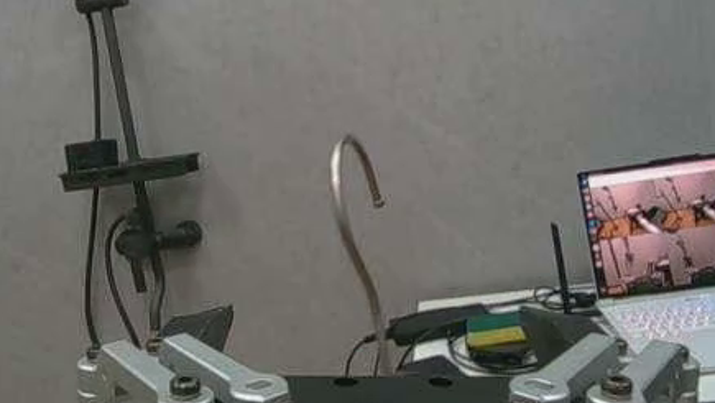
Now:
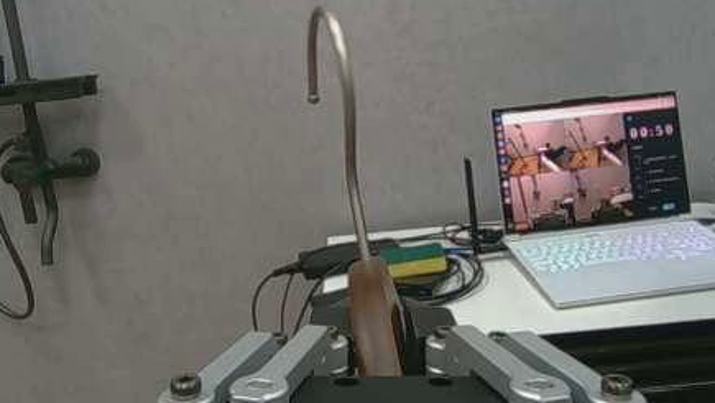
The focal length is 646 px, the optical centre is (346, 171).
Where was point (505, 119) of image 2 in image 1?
[592, 181]
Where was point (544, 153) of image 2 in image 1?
[638, 214]
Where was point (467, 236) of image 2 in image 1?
[559, 299]
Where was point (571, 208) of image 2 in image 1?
[667, 270]
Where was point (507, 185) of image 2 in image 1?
[597, 248]
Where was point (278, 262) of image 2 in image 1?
[370, 328]
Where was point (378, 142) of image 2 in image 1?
[465, 206]
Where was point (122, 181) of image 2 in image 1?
[222, 251]
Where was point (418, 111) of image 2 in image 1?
[504, 174]
